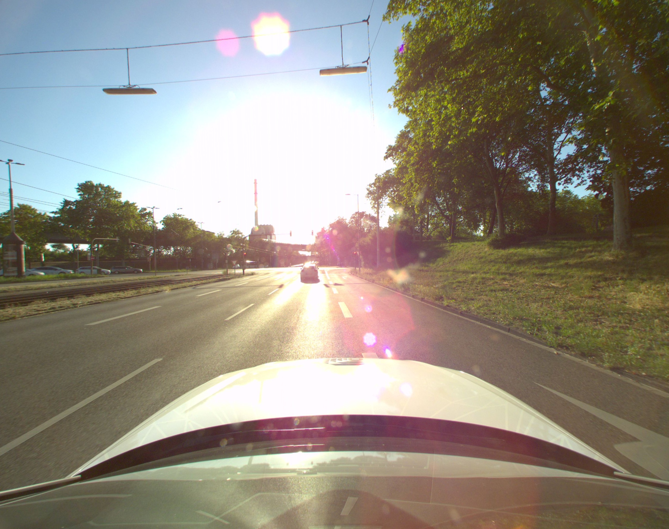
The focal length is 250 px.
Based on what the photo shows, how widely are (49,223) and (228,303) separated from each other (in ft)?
201

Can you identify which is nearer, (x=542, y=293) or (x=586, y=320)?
(x=586, y=320)

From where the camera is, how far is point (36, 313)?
8.59 metres

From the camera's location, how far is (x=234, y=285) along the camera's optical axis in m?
19.1

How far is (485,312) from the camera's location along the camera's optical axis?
7.22 meters

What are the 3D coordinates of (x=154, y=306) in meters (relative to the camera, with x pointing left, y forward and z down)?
(7.10, 9.62, 1.65)

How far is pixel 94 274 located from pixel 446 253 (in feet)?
150

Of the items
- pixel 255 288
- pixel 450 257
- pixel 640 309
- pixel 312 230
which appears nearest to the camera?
pixel 640 309

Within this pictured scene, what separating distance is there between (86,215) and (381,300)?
63718 mm

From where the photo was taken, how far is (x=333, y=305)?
9.27 metres

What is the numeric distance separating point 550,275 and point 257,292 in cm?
1404

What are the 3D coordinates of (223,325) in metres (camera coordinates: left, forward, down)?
(2.93, 6.33, 1.57)

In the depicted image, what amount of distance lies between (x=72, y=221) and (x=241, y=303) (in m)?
58.1

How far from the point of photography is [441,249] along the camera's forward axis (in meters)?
27.9

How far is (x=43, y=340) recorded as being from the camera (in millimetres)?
5226

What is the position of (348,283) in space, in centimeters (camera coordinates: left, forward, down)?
(-69, 1933, 157)

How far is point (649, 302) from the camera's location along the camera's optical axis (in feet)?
19.4

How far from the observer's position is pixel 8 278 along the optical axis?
26.5m

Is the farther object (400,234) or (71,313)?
(400,234)

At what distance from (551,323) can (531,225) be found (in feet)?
111

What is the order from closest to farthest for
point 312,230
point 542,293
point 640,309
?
point 640,309, point 542,293, point 312,230

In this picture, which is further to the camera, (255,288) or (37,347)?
(255,288)

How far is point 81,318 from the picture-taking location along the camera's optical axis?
7.76m
